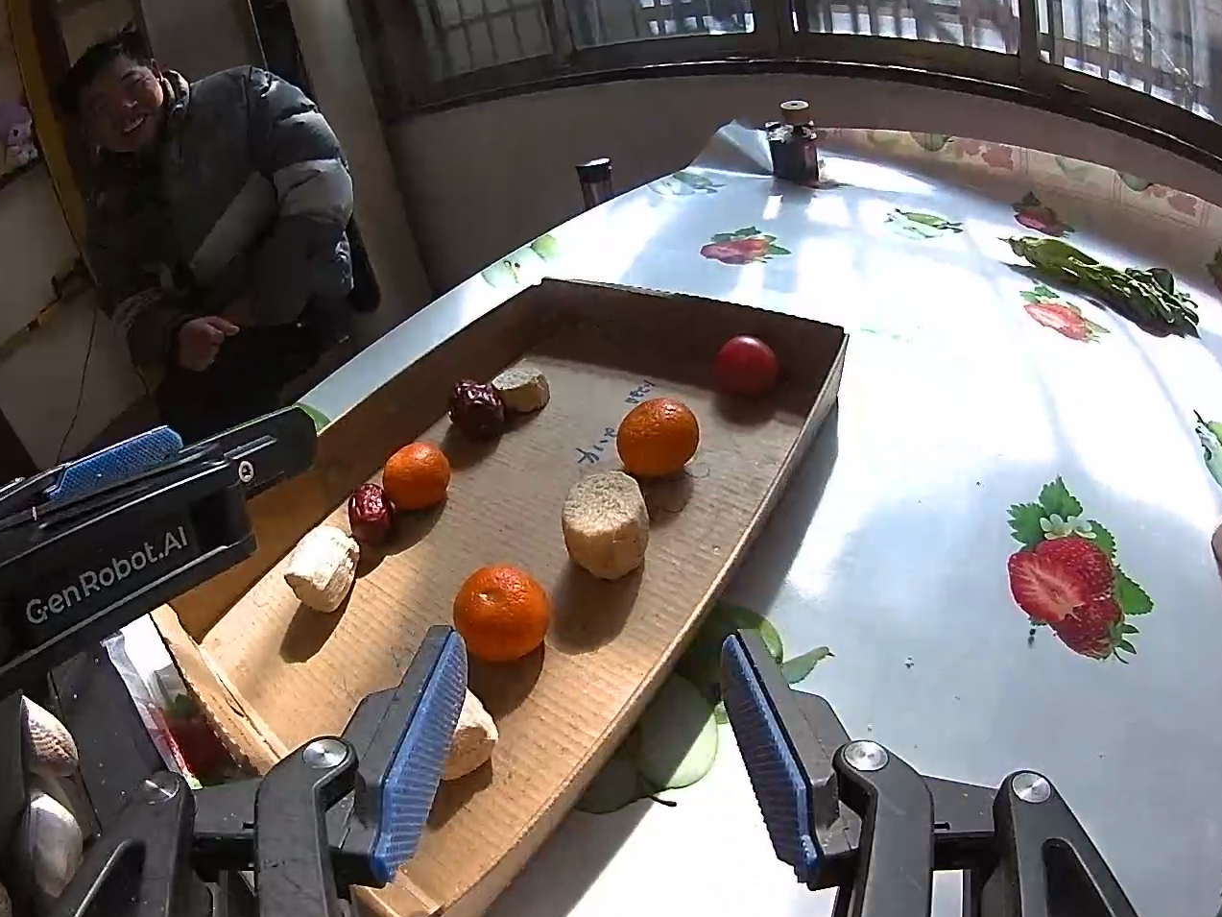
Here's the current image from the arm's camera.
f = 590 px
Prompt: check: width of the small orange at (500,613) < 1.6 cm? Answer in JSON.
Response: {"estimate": false}

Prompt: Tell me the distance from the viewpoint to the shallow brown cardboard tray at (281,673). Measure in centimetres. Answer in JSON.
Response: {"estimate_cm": 21}

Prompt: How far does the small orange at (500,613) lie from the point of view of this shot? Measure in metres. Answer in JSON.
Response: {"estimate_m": 0.19}

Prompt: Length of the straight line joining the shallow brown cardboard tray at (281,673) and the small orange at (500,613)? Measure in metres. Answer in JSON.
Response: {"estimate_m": 0.11}

